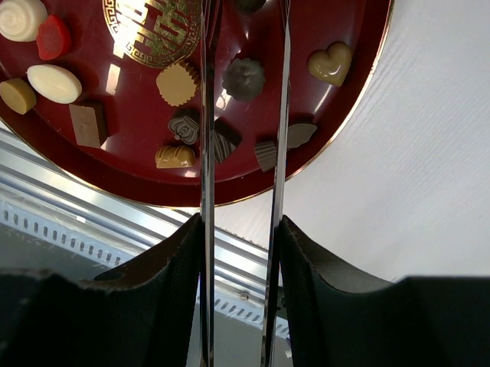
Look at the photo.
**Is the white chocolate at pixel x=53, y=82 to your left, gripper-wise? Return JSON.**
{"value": true}

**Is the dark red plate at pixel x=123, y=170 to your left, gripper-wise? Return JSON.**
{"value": true}

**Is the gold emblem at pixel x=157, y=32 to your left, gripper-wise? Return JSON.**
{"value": true}

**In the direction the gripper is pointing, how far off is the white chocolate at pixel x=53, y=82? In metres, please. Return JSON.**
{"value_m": 0.118}

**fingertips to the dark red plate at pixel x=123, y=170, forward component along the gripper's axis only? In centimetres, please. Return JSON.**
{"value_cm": 10.5}

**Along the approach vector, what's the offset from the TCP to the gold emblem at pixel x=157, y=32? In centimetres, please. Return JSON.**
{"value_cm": 13.3}

